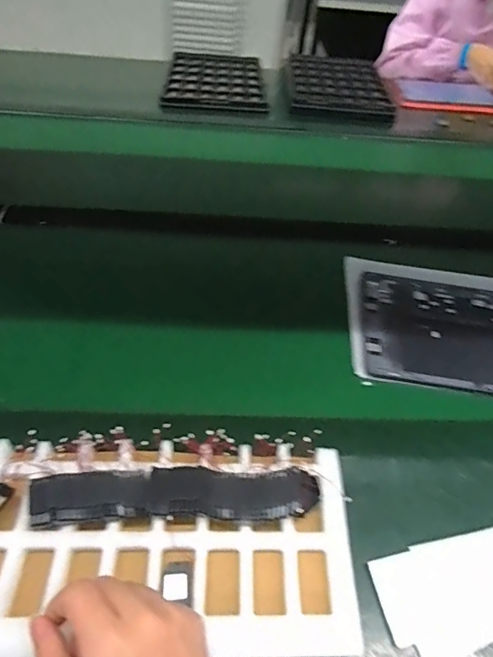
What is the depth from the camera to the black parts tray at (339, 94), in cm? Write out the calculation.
Edge pixels: (284, 86), (389, 96)
Actual size across the line of sight ~ 25.0 cm
Apparent size = sqrt((389 - 284)**2 + (96 - 86)**2) = 105 px
Focal length ~ 430 px
Distance = focal length * actual size / apparent size = 430 * 25.0 / 105 = 102.4 cm
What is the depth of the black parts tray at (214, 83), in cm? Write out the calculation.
Edge pixels: (159, 98), (268, 105)
Actual size across the line of sight ~ 25.6 cm
Apparent size = sqrt((268 - 159)**2 + (105 - 98)**2) = 109 px
Distance = focal length * actual size / apparent size = 430 * 25.6 / 109 = 101.0 cm
